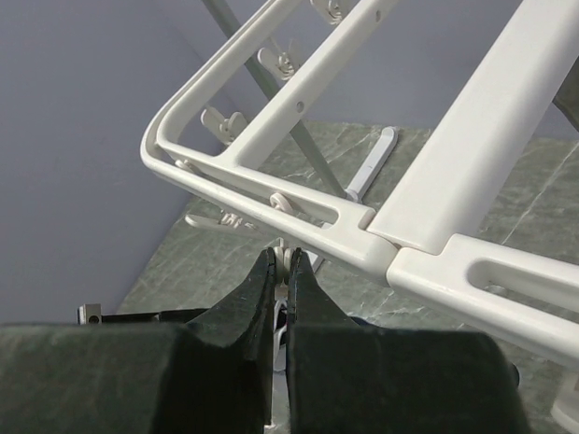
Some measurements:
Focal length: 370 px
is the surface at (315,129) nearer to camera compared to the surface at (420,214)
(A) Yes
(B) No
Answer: B
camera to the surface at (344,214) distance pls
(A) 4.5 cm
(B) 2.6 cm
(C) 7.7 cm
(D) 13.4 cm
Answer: D
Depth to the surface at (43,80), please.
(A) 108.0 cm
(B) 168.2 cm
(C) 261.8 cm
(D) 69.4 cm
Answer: D
